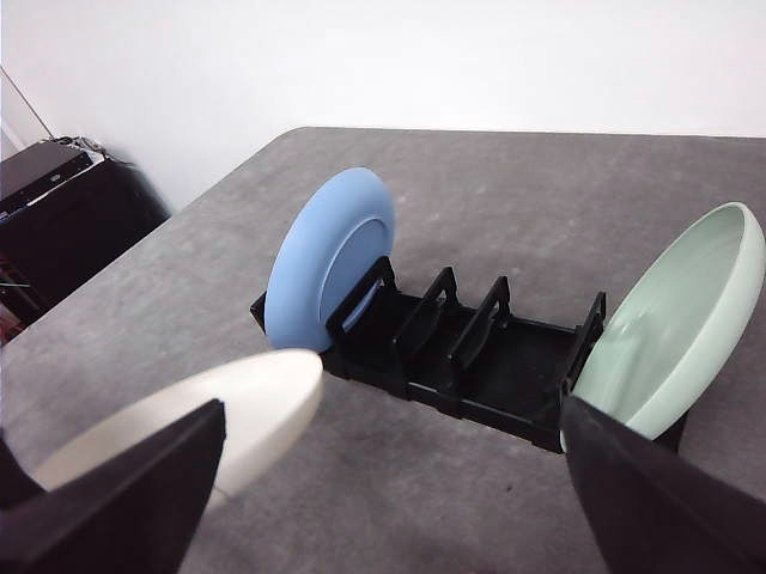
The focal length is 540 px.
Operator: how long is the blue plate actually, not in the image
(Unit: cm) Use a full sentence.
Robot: The longest visible dimension of the blue plate is 18.3cm.
